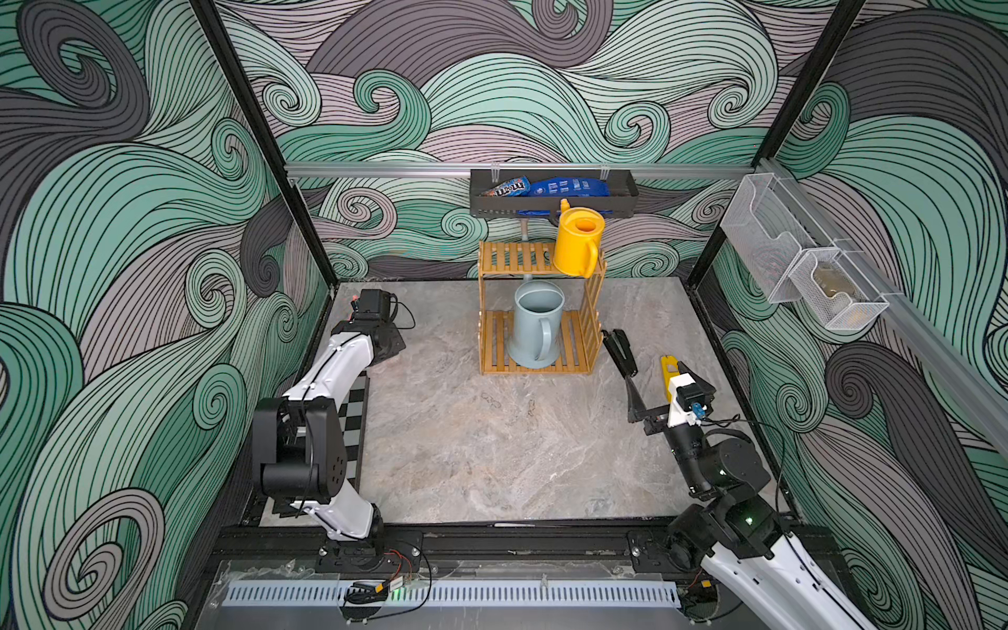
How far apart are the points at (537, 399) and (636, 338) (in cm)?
35.0
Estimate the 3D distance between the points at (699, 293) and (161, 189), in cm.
139.7
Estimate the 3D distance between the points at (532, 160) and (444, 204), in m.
0.274
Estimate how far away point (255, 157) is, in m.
0.897
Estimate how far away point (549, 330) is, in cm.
83.6
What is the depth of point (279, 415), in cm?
45.8
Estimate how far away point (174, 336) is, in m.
0.664
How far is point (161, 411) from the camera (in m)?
0.639
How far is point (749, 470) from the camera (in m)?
0.502
